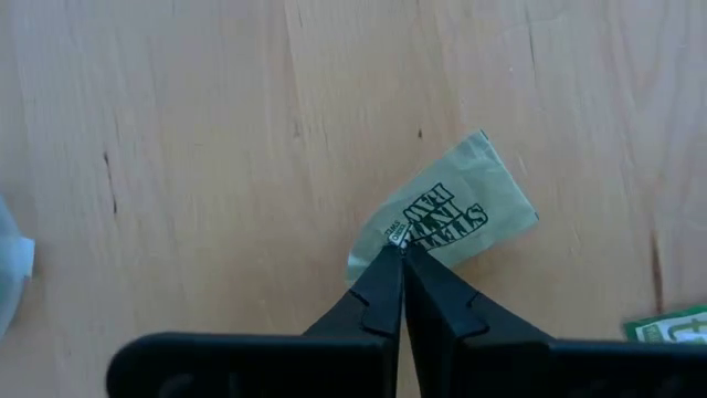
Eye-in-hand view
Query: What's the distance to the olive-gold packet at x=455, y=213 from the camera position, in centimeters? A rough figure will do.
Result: ~10 centimeters
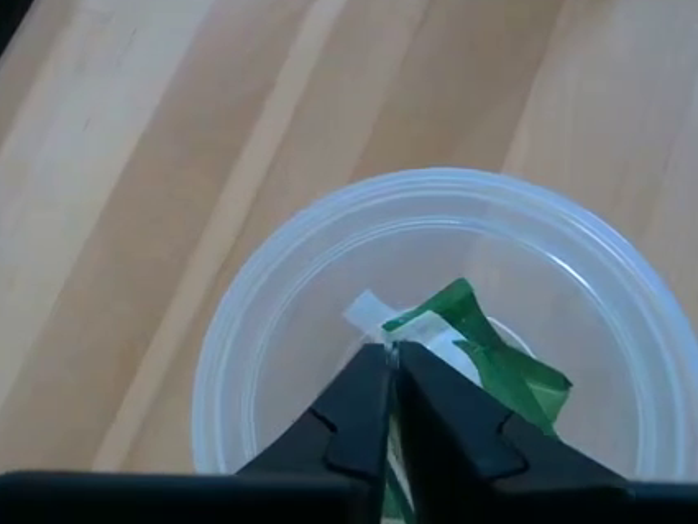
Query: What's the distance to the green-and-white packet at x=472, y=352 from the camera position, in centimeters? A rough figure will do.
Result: ~14 centimeters
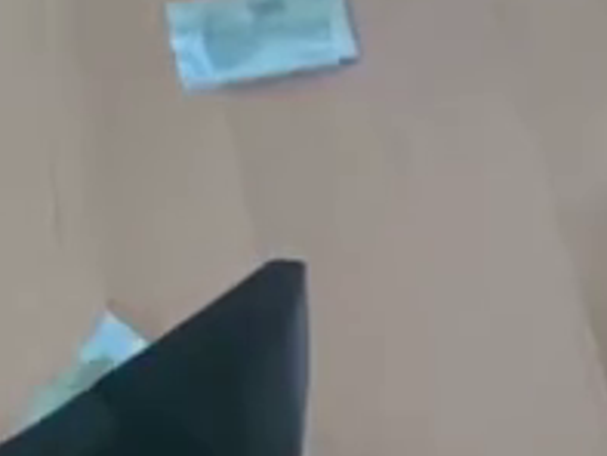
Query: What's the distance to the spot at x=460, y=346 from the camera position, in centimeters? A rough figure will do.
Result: ~30 centimeters
